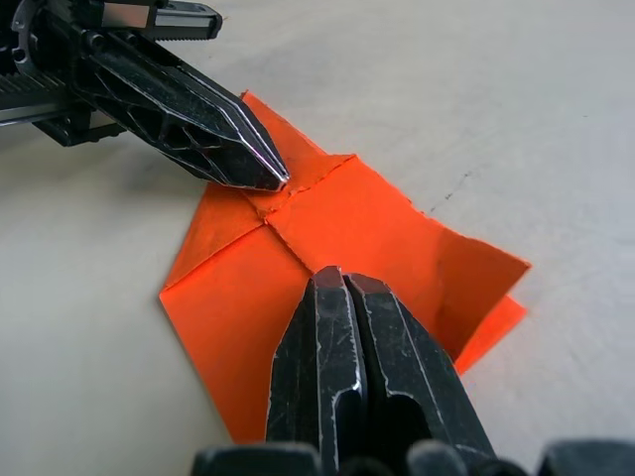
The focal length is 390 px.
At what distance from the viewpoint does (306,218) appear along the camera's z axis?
0.124 meters

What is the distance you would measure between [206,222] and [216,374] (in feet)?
0.173

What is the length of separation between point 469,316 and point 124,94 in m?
0.116

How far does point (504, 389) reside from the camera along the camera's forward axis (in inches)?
3.50

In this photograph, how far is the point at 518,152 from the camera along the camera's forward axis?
0.433 ft

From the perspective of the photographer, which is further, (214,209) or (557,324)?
(214,209)

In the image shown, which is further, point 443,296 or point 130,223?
point 130,223

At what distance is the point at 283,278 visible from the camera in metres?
0.116

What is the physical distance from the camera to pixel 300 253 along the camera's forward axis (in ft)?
0.386

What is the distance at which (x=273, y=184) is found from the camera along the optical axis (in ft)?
0.407

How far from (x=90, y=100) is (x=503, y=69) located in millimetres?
154

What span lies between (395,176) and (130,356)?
0.323 feet

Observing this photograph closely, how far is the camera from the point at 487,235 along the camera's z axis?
11.2 centimetres

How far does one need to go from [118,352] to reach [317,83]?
130 millimetres

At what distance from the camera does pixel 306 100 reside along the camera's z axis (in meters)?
0.164

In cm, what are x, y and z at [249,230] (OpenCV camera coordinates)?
(-2.2, -0.2, 12.6)

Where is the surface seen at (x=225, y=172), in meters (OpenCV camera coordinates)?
(-0.029, -0.020, 0.123)

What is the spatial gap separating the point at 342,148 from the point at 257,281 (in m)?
0.059

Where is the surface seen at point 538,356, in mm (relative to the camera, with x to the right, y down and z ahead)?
(52, 29, 91)

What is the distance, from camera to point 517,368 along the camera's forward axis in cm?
9.0
